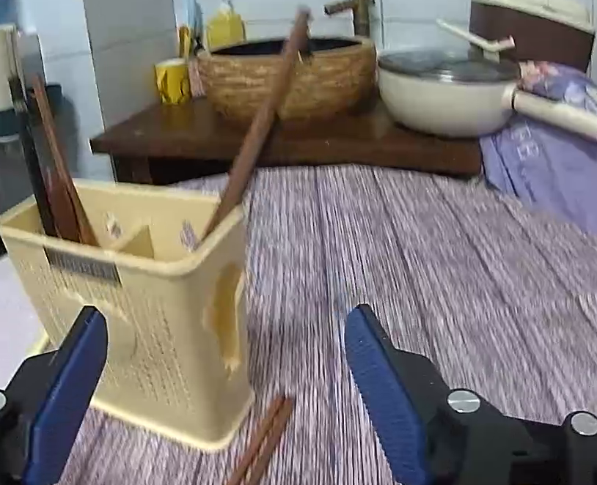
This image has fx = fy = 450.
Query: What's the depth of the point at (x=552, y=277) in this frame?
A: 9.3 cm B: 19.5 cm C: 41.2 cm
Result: C
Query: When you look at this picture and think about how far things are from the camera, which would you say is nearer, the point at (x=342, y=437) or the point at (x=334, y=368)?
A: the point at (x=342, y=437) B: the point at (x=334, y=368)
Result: A
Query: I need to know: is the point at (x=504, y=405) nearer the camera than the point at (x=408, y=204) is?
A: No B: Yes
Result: B
